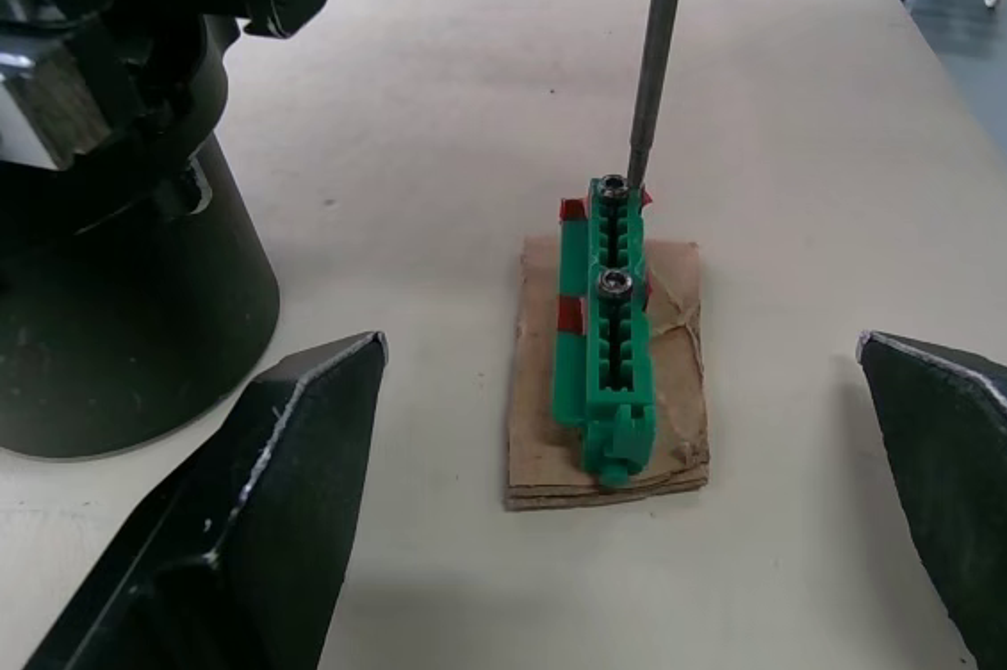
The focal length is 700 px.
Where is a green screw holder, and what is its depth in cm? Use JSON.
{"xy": [603, 367], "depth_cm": 9.0}
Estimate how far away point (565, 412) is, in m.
0.094
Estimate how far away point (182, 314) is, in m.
0.092
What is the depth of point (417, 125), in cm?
15.2
